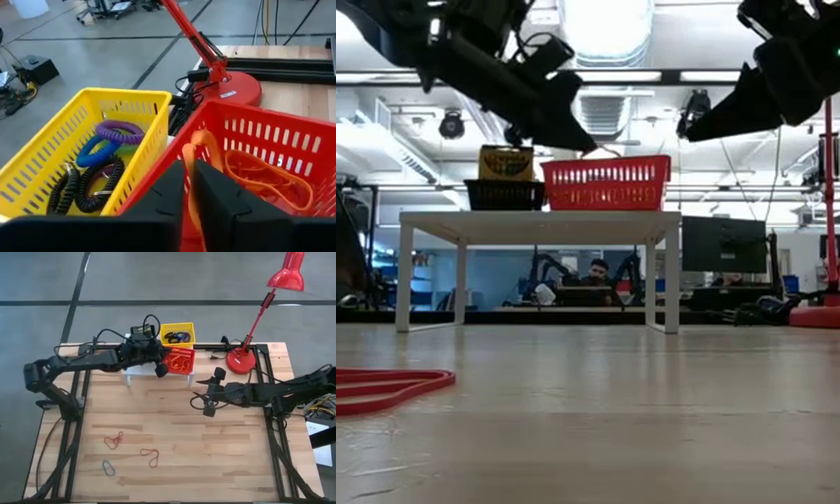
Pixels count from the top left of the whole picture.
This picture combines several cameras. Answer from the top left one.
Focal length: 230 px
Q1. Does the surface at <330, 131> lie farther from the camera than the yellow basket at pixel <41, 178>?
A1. nope

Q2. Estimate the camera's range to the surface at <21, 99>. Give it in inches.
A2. 98.7 inches

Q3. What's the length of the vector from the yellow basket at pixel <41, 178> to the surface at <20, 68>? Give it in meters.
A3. 3.100 meters

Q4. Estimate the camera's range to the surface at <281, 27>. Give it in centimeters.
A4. 260.9 centimeters

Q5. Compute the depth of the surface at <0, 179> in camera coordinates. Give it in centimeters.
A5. 18.1 centimeters

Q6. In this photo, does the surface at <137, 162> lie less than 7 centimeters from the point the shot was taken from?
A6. nope

